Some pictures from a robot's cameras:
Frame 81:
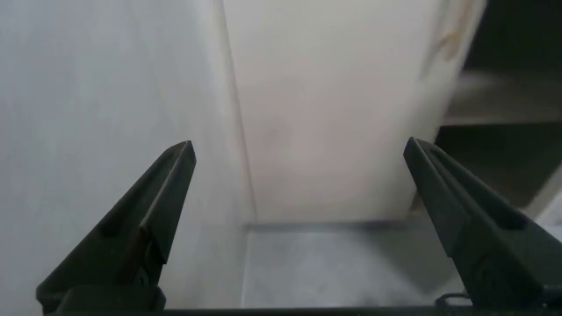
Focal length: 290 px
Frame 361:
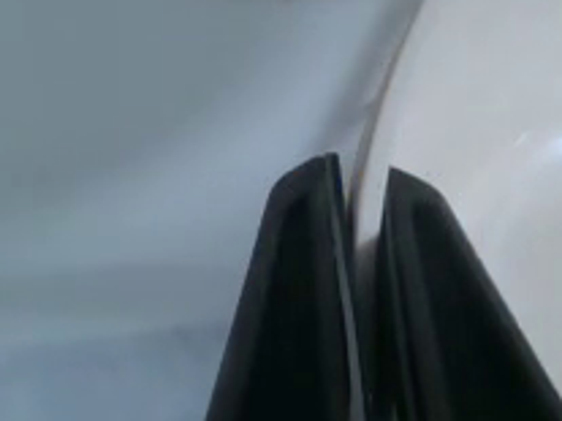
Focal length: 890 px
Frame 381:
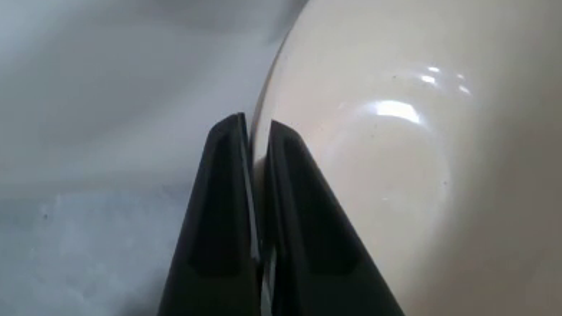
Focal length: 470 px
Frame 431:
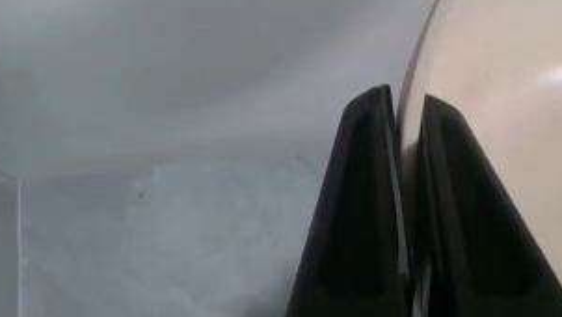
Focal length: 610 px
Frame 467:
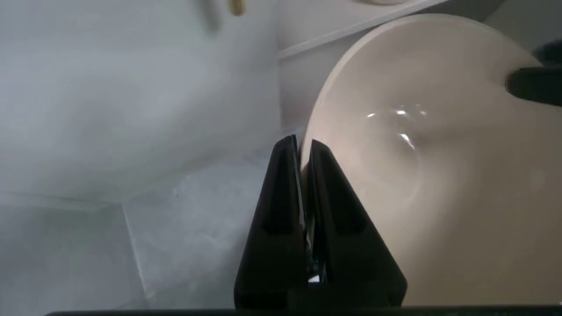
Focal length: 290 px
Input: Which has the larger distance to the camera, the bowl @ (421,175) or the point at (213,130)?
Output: The point at (213,130) is more distant.
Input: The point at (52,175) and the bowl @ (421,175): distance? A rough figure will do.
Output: About 40 cm apart.
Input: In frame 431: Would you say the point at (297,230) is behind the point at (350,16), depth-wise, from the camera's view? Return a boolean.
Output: True
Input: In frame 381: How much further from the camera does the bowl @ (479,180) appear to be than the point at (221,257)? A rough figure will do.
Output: Something like 10 cm.
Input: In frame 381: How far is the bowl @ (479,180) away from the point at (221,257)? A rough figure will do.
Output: I get 12 cm.
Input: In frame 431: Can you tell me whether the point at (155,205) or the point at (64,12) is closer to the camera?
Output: The point at (64,12), it seems.
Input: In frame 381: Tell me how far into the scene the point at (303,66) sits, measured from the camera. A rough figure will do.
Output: 13 cm.
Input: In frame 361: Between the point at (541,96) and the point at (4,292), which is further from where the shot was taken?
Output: I'd go with the point at (4,292).
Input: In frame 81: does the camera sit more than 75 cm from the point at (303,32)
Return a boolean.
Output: False
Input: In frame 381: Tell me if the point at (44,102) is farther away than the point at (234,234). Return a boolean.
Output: True
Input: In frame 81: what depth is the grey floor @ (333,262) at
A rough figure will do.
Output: It's about 75 cm away.
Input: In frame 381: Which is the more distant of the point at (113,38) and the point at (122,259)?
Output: It's the point at (122,259).
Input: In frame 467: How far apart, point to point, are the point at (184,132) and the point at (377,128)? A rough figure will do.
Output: Roughly 29 cm in a straight line.
